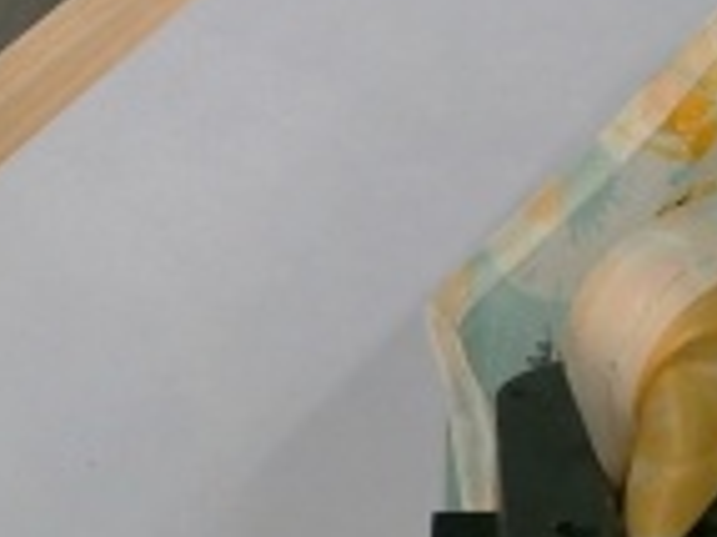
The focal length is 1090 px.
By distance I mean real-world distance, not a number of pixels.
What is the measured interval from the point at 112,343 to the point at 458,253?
101 mm

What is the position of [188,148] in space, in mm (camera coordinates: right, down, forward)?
(-53, -37, 361)

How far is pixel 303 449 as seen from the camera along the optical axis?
0.276 meters

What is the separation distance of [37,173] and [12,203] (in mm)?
14

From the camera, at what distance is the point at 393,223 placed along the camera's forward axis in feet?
1.040

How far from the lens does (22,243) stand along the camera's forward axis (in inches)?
13.85

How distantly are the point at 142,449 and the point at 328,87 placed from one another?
135mm

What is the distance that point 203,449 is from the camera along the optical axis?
28.4cm

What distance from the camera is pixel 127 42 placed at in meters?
0.421

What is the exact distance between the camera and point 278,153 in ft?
1.140

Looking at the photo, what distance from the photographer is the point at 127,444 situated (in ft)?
0.957

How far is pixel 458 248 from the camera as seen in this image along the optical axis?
304mm

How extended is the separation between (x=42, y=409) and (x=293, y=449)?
76 millimetres

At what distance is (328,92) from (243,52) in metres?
0.041

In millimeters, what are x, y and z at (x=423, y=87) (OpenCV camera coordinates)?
(22, -56, 349)

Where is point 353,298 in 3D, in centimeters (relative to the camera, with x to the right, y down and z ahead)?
(-0.1, 0.9, 30.3)

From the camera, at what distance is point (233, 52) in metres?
0.385
